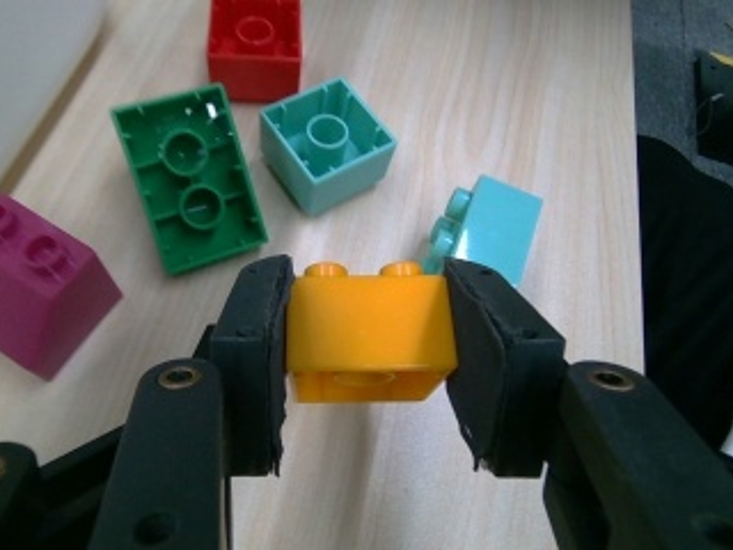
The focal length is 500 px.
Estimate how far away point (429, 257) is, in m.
0.150
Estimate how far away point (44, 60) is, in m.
0.153
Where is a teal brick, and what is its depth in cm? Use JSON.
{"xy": [328, 140], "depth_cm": 16.4}
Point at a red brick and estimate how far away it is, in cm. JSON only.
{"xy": [255, 44], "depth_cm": 16.9}
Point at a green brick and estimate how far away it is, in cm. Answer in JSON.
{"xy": [191, 177], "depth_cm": 14.7}
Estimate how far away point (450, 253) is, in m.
0.135
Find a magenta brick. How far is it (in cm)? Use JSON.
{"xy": [28, 280], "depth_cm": 11.8}
